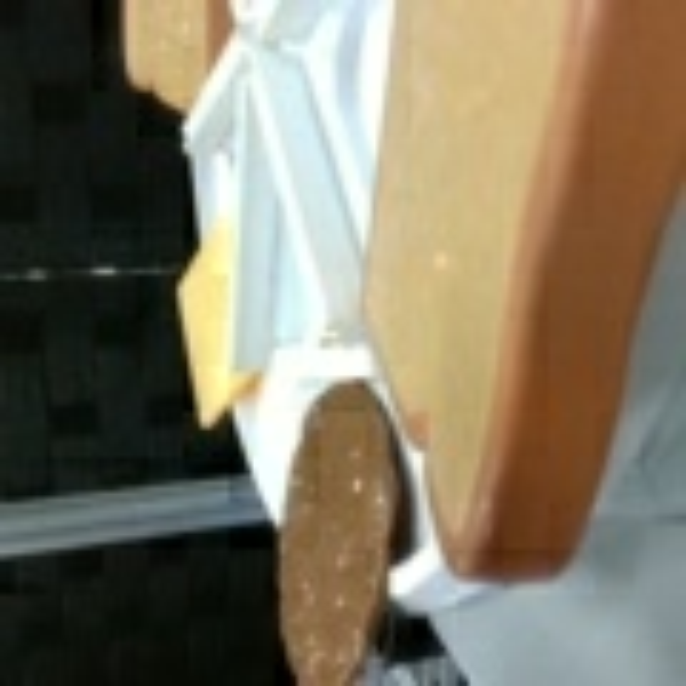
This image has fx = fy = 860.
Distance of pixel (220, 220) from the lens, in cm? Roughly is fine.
31 cm
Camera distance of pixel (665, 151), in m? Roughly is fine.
0.07 m
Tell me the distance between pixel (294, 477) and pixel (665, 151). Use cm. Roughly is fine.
17 cm
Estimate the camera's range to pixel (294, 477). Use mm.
232 mm
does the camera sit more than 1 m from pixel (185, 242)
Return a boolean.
false
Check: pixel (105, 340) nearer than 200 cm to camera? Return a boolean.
true
